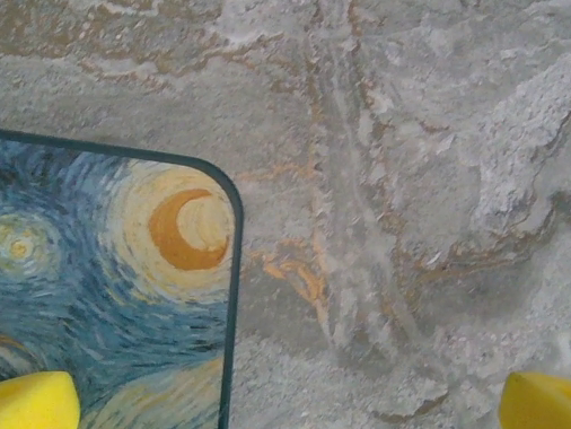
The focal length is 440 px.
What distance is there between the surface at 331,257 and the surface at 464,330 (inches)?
About 3.1 inches, straight-line.

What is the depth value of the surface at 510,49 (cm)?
About 25.6 centimeters.

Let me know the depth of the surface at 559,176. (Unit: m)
The surface at 559,176 sits about 0.251 meters away.

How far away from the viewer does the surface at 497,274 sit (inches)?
Its depth is about 9.0 inches.

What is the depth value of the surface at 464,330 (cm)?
I'd estimate 21.8 centimeters.

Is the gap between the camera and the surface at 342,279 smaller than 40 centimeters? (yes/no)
Yes.

